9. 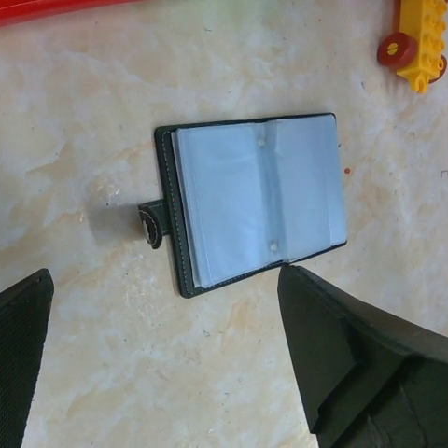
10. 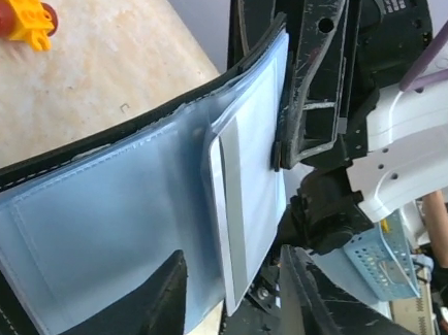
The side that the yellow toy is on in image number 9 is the right.
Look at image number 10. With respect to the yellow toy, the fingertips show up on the right side of the frame.
